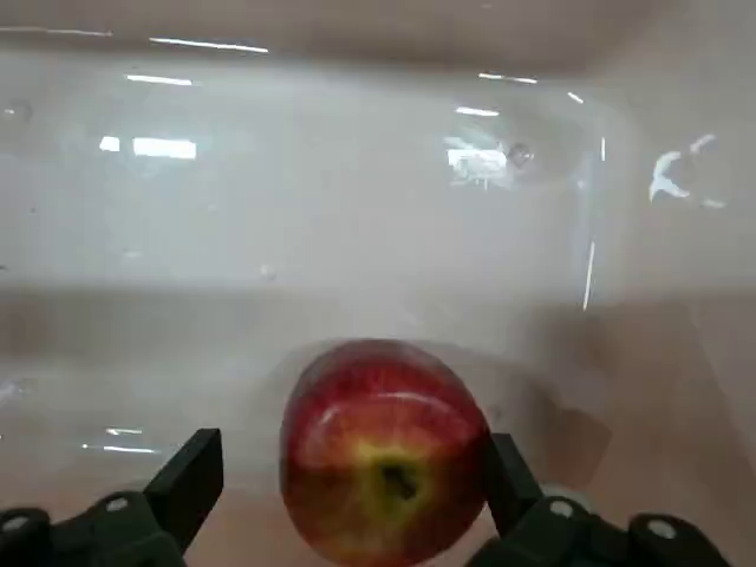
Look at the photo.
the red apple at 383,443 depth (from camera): 135 millimetres
